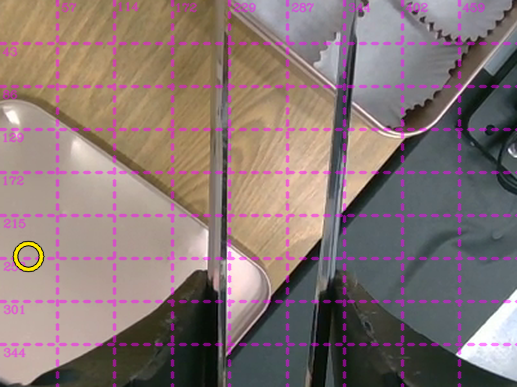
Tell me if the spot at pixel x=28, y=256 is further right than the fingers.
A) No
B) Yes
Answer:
A) No
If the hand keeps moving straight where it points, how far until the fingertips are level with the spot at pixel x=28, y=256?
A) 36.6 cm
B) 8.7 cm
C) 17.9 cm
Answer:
B) 8.7 cm
